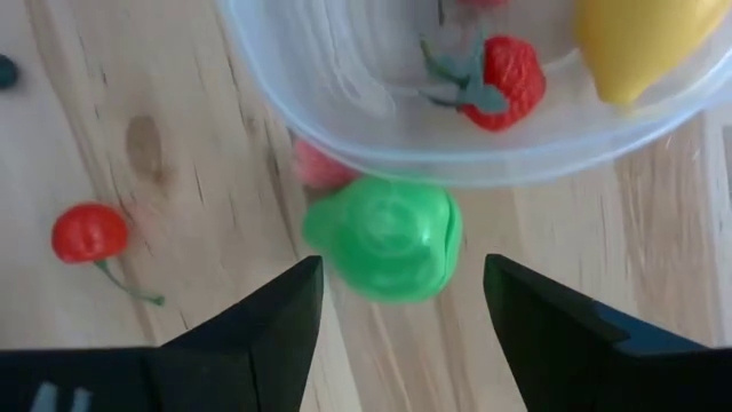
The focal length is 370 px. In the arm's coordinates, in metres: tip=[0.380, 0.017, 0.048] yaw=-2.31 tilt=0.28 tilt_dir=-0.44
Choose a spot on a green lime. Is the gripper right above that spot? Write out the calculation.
Green lime: pixel (383, 234)
Spot straight below the gripper: (409, 264)
Gap right in the picture ≈ -0.008 m
Gap up in the picture ≈ 0.010 m
Picture right, in the arm's axes = (cos(yaw), sin(yaw)) = (cos(-2.31), sin(-2.31)) = (-0.674, -0.739)
Picture up, in the arm's axes = (-sin(yaw), cos(yaw)) = (0.739, -0.674)
Move = gap right × picture right + gap up × picture up = -0.008 × (-0.674, -0.739) + 0.010 × (0.739, -0.674) = (0.013, -0.001) m
Target = tip + move = (0.380, 0.017) + (0.013, -0.001) = (0.393, 0.016) m
Length of the move = √(0.013² + (-0.001)²) = 0.013 m
Lined up (within 0.02 m)? 0.013 < 0.02, so yes
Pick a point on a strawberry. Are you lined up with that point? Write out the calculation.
Strawberry: pixel (503, 76)
Spot straight below the gripper: (409, 264)
Gap right in the picture ≈ 0.030 m
Gap up in the picture ≈ 0.061 m
Picture right, in the arm's axes = (cos(yaw), sin(yaw)) = (cos(-2.31), sin(-2.31)) = (-0.674, -0.739)
Picture up, in the arm's axes = (-sin(yaw), cos(yaw)) = (0.739, -0.674)
Move = gap right × picture right + gap up × picture up = 0.030 × (-0.674, -0.739) + 0.061 × (0.739, -0.674) = (0.025, -0.063) m
Target = tip + move = (0.380, 0.017) + (0.025, -0.063) = (0.405, -0.046) m
Length of the move = √(0.025² + (-0.063)²) = 0.068 m
Lined up (within 0.02 m)? 0.068 ≥ 0.02, so no
